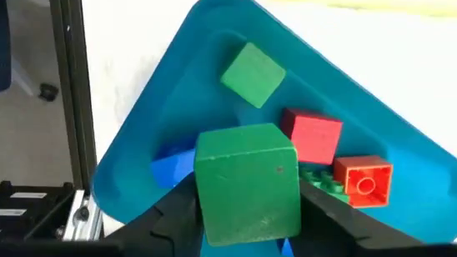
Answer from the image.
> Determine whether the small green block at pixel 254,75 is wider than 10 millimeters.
Yep
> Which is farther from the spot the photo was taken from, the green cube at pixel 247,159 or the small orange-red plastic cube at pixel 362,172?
My answer is the small orange-red plastic cube.
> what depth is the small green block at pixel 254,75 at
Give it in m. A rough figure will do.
Close to 0.16 meters.
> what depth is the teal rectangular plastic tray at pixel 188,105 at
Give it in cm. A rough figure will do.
19 centimeters or so.
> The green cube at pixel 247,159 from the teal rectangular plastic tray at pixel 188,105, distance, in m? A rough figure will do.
My estimate is 0.12 meters.
